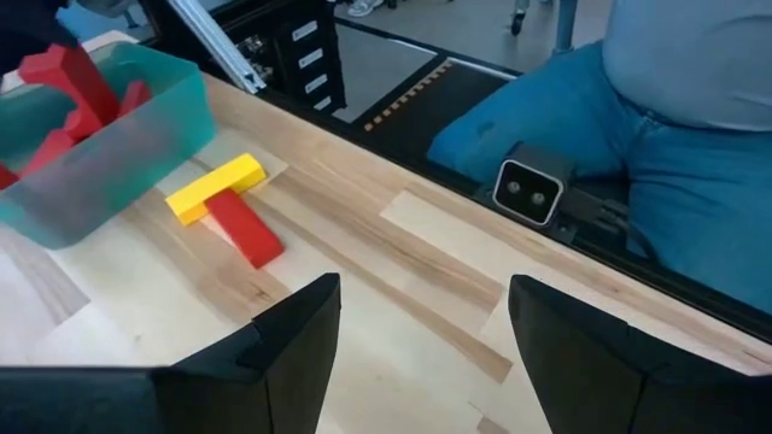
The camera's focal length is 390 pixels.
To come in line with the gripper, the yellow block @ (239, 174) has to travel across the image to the right.
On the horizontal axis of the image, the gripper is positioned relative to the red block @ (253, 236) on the right.
